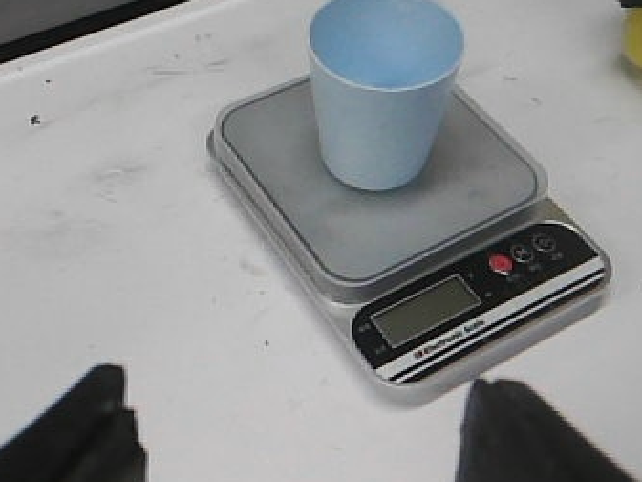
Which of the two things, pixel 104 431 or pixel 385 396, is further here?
pixel 385 396

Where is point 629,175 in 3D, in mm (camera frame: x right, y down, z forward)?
(183, -39, 558)

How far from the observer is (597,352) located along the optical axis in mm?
477

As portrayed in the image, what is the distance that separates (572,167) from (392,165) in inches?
5.66

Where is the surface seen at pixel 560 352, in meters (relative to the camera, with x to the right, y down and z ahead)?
(0.121, 0.056, 0.476)

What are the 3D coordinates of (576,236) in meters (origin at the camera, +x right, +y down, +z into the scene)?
(0.135, -0.003, 0.499)

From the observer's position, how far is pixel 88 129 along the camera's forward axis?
1.870ft

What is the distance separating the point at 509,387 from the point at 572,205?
0.446m

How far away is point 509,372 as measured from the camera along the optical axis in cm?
46.6

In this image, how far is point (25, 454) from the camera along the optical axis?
0.094 meters

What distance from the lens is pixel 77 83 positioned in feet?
1.954

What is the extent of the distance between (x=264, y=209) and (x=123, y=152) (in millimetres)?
115

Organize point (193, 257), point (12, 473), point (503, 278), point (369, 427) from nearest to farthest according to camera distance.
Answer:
1. point (12, 473)
2. point (369, 427)
3. point (503, 278)
4. point (193, 257)

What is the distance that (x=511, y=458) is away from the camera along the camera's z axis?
0.107 m

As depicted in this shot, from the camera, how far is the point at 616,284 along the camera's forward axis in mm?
506

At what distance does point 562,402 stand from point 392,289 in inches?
3.86

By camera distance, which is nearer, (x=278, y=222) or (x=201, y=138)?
(x=278, y=222)

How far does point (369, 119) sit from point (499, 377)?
0.466 ft

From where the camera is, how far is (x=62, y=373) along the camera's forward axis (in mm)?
462

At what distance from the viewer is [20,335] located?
0.475m

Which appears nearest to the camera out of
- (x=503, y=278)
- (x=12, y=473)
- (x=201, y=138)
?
(x=12, y=473)

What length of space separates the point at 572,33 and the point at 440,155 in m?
0.194

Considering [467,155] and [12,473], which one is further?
[467,155]
